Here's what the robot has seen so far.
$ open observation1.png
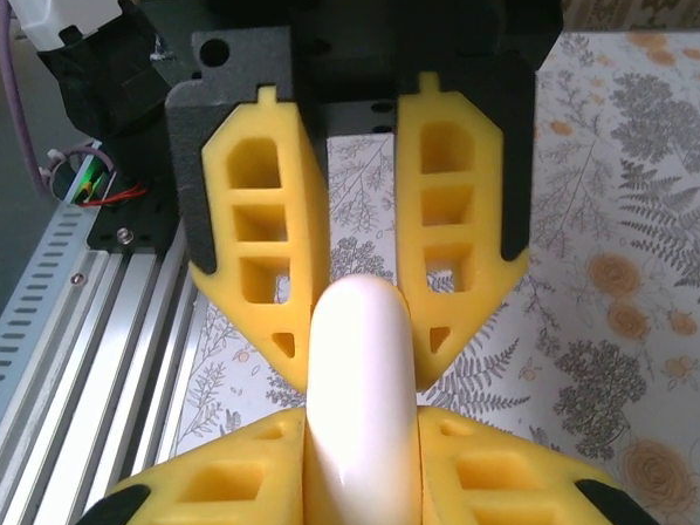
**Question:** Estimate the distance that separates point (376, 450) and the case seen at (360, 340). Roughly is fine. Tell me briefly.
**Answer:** The 3D distance between point (376, 450) and the case seen at (360, 340) comes to 2 cm.

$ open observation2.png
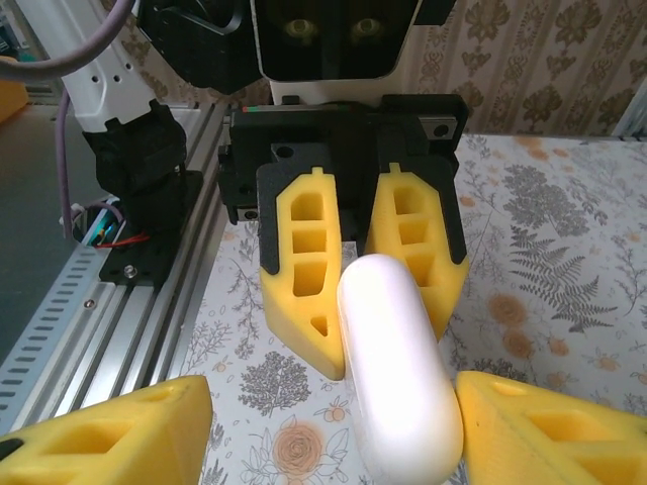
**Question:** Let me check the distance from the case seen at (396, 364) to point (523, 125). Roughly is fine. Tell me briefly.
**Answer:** The Euclidean distance from the case seen at (396, 364) to point (523, 125) measures 78 cm.

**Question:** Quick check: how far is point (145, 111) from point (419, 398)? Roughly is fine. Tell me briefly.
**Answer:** The real-world distance between point (145, 111) and point (419, 398) is approximately 38 cm.

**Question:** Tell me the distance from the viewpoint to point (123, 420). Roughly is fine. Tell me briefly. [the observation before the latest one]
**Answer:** Point (123, 420) sits 31 cm from the camera.

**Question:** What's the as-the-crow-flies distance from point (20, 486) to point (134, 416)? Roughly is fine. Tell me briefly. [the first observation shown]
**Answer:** Point (134, 416) lies at a distance from point (20, 486) of about 7 cm.

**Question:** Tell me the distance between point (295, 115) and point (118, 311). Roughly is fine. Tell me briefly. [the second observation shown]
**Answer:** Point (295, 115) and point (118, 311) are 35 cm apart.

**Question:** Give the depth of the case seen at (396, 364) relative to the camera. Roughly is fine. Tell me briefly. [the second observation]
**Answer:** Looking through the camera, the case seen at (396, 364) is about 9 cm away.

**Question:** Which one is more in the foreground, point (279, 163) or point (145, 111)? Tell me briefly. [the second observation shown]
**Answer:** Looking at point (279, 163) and point (145, 111), the camera sits closer to point (279, 163).

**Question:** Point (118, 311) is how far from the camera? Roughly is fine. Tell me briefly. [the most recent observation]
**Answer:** Point (118, 311) has a depth from the camera of 40 cm.

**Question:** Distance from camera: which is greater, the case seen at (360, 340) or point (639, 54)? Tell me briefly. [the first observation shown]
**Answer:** Of the case seen at (360, 340) and point (639, 54), the one sitting further away is point (639, 54).

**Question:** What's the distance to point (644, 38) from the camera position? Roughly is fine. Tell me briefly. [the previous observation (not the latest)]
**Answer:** The distance from the camera to point (644, 38) is 54 cm.

